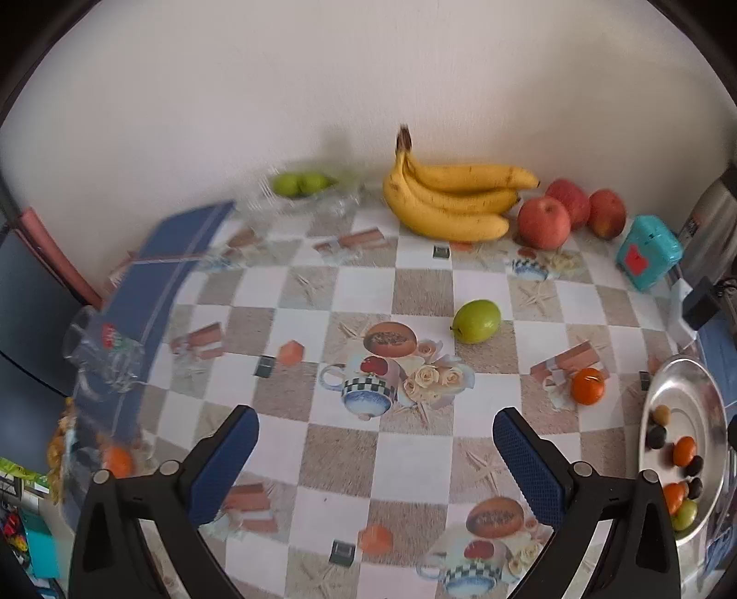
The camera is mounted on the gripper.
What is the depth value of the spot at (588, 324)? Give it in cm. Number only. 26.1
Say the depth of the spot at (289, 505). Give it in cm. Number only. 21.0
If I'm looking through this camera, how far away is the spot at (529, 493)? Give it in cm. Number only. 7.0
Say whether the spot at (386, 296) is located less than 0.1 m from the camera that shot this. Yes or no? No
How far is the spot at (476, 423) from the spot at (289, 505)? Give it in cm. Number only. 18.5
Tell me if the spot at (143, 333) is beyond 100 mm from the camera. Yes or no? Yes
